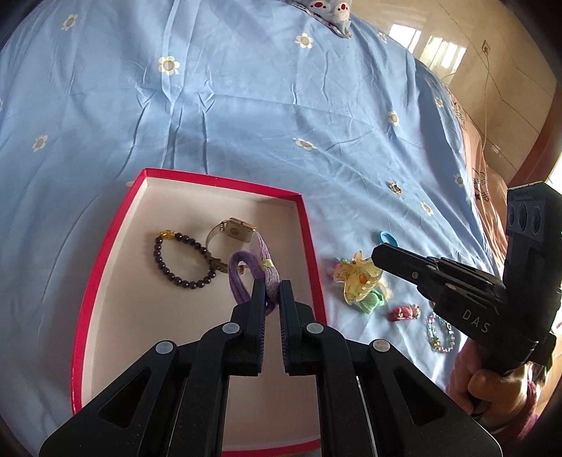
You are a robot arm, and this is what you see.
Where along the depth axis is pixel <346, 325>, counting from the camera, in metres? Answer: 0.205
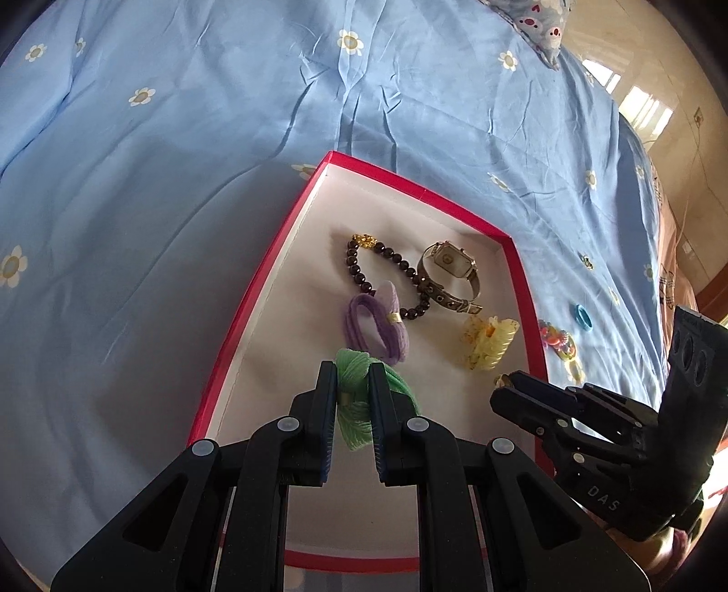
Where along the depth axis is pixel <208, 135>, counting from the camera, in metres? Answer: 0.253
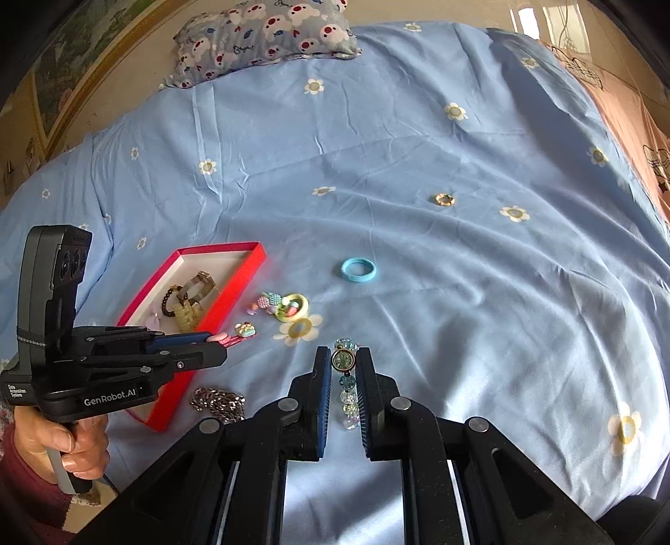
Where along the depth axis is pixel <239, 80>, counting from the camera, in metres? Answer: 0.463
